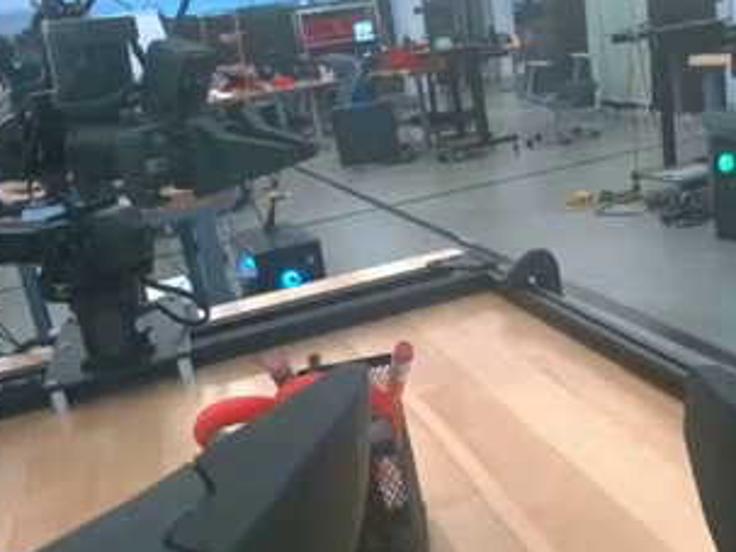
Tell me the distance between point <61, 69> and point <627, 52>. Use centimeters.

Roughly 470.6 centimeters in a straight line.

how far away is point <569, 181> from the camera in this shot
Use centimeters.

Approximately 501.4 centimeters.

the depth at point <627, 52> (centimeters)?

Somewhere near 477.5 centimeters.

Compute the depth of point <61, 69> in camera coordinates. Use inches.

Approximately 25.2 inches.

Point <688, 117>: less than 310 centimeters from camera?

no

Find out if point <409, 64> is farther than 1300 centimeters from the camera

no

